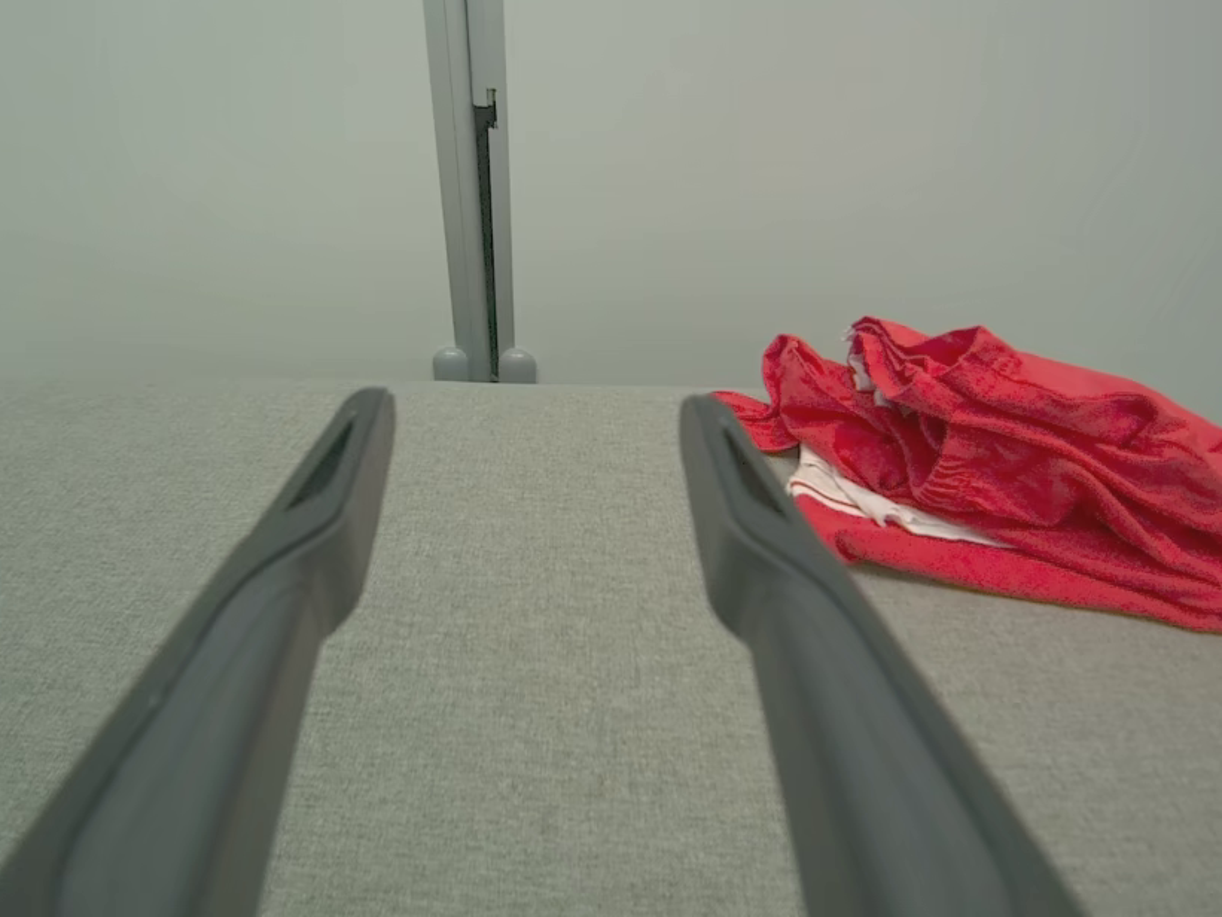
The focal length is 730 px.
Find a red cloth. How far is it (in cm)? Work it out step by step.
Position in the image: (1029, 445)
Endpoints: (972, 586), (1021, 353)
Span in pixels = sqrt((1021 - 972)^2 + (586 - 353)^2) = 238 px
Physical span ≈ 9.8 cm
Distance from the camera = focal length * physical span / span in pixels = 730 * 9.8 / 238 = 30.1 cm
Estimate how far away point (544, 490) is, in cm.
36.1
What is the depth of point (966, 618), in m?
0.289
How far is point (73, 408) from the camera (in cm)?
46.0
